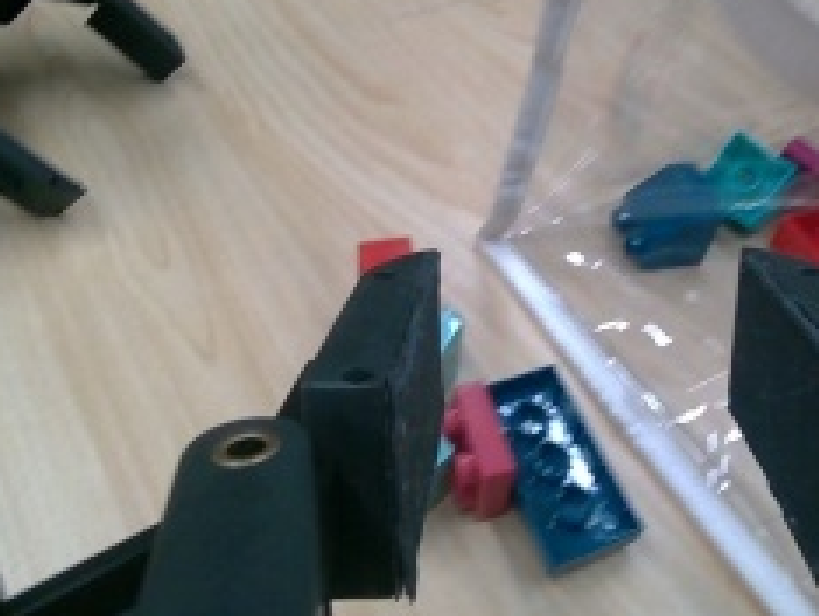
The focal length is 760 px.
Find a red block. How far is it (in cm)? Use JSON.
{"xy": [484, 467], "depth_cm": 22.4}
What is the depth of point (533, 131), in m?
0.270
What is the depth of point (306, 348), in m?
0.274
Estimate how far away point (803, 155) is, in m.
0.337
